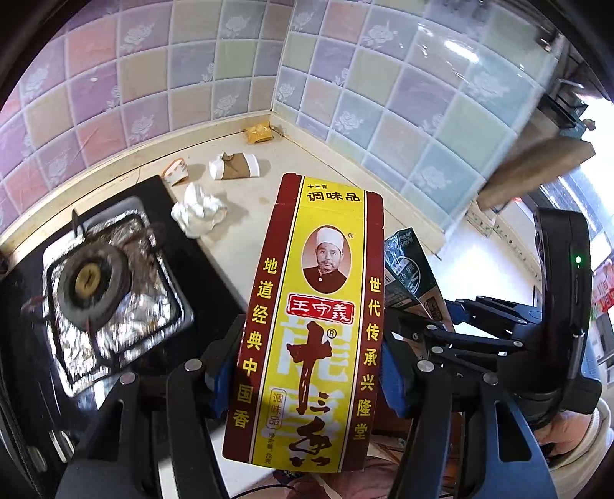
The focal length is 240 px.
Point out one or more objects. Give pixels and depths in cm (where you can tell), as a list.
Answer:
- milk carton (411, 276): 16.4 cm
- small orange-white cup (175, 173): 32.9 cm
- flattened brown paper cup (236, 166): 37.4 cm
- tall yellow-and-red seasoning box (315, 319): 9.1 cm
- wooden board (537, 169)
- yellow snack packet (259, 133): 45.2 cm

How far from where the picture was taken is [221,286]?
0.266 metres

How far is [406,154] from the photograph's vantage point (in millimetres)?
348

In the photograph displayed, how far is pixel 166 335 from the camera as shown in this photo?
209mm

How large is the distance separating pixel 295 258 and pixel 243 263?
210mm

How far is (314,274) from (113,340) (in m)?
0.242

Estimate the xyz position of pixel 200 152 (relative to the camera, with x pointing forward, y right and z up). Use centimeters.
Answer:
(41.9, -21.8, 21.8)

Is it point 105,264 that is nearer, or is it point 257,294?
point 257,294

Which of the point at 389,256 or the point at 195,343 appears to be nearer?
the point at 389,256

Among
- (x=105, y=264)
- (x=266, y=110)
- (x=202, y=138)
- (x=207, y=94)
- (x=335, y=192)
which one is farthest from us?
(x=266, y=110)

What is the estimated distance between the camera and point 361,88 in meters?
0.330

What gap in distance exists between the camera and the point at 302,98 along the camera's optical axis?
1.401 ft

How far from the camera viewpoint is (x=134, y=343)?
0.629 feet

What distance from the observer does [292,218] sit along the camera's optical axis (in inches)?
4.27

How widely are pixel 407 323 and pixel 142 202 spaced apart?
1.289 ft

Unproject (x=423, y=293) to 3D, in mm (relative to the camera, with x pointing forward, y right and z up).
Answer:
(166, 91, -27)

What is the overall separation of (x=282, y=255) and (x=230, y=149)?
0.436 m

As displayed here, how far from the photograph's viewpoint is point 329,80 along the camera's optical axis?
36.1cm
